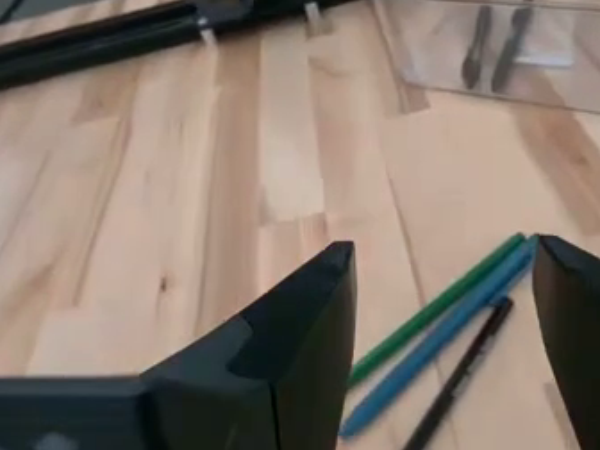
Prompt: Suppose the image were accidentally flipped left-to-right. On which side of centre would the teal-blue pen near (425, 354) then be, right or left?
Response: Left.

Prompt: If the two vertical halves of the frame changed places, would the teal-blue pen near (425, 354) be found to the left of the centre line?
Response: Yes.

